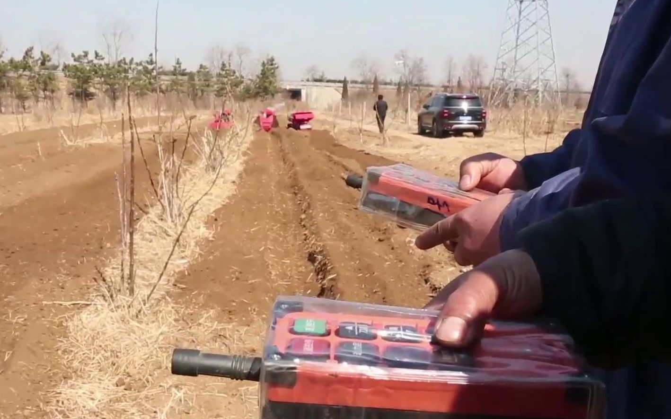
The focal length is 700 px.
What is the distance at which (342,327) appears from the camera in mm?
950

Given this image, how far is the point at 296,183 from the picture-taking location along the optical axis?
39.4 ft

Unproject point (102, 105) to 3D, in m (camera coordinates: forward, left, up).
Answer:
(32.98, 10.89, 4.86)

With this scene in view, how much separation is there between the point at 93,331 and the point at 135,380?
0.67 metres

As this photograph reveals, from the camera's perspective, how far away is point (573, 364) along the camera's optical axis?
87cm

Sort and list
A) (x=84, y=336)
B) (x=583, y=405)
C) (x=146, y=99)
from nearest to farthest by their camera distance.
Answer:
(x=583, y=405) < (x=84, y=336) < (x=146, y=99)

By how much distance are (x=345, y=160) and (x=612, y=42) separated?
571 inches

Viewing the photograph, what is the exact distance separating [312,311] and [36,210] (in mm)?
8316

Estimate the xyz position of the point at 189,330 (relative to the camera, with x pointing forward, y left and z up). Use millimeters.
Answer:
(5068, 1055, -871)

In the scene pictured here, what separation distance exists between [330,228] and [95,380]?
13.4 ft

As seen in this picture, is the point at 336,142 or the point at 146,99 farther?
the point at 146,99

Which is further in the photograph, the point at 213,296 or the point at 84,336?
the point at 213,296

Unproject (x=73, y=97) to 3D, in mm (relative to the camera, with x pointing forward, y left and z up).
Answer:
(36578, 13595, 5800)

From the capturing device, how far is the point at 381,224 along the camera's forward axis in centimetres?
819

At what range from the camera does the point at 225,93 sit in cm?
1008

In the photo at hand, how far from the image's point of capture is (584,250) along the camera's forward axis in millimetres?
893

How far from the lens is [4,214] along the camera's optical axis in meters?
8.19

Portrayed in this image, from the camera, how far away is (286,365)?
2.74 ft

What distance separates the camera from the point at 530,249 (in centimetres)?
92

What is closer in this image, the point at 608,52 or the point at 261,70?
the point at 608,52

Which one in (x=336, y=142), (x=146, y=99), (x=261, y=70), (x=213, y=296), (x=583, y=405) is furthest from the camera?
(x=261, y=70)

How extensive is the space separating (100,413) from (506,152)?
16091 millimetres

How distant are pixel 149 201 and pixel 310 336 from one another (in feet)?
29.1
